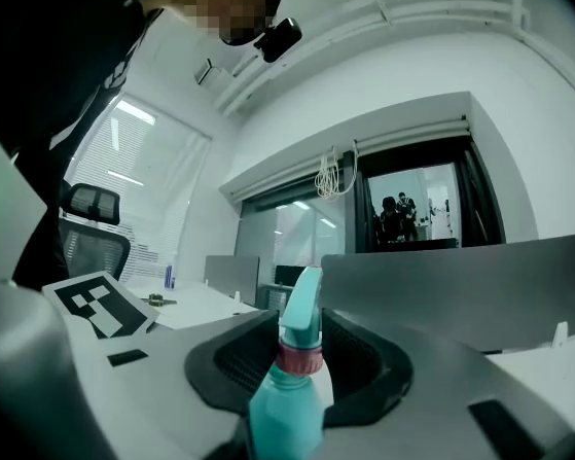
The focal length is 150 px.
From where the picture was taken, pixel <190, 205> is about 1.4 m away.
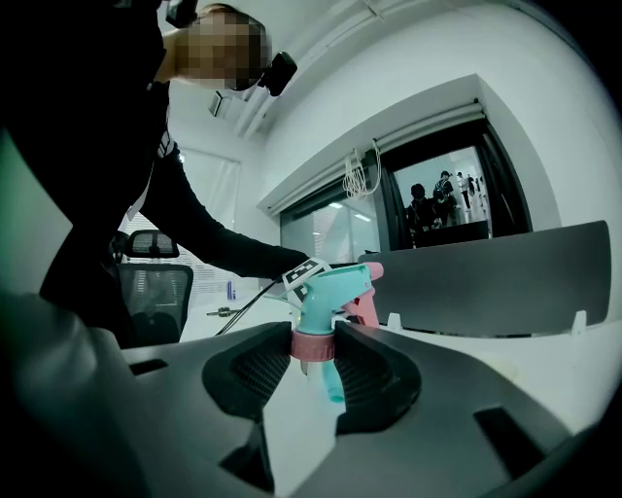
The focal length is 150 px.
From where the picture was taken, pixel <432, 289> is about 0.3 m away.
